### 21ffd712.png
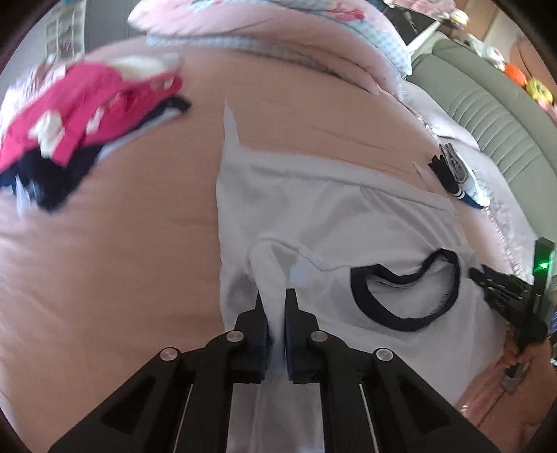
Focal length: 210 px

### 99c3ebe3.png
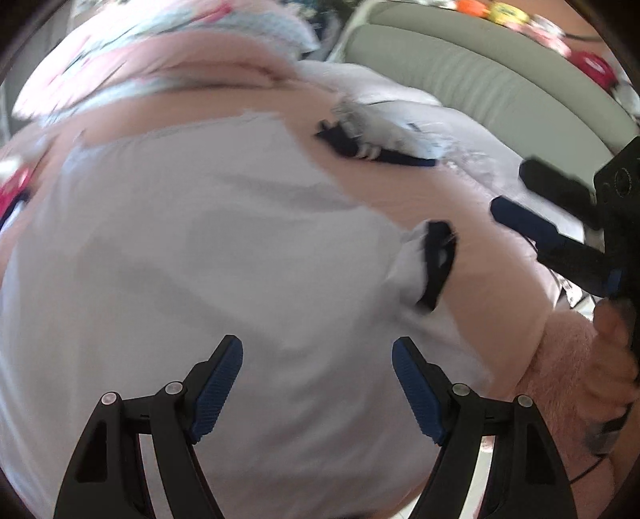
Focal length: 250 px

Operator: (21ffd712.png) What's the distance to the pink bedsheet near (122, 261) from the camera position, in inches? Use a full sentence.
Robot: From the lens, the pink bedsheet near (122, 261) is about 5.0 inches away.
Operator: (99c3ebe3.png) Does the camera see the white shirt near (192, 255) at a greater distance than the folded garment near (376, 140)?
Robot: no
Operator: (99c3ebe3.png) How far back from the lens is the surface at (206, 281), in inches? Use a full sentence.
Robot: Along the camera's viewing axis, the surface at (206, 281) is 6.0 inches out.
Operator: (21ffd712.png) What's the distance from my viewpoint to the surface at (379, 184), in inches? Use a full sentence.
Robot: Measured from the camera, the surface at (379, 184) is 9.2 inches away.
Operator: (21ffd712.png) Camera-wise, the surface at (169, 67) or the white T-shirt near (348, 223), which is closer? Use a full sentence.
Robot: Between the surface at (169, 67) and the white T-shirt near (348, 223), the one more in the foreground is the white T-shirt near (348, 223).
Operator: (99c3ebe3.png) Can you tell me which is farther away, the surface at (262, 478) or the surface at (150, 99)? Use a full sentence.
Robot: Between the surface at (262, 478) and the surface at (150, 99), the one lying at greater depth is the surface at (150, 99).
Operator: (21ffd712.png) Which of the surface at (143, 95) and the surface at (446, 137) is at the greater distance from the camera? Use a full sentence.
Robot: Checking the surface at (143, 95) against the surface at (446, 137), the farther from the camera turns out to be the surface at (446, 137).
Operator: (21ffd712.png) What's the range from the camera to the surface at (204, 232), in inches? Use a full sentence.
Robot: The surface at (204, 232) sits 6.3 inches from the camera.
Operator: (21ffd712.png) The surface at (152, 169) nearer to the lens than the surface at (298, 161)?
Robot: yes
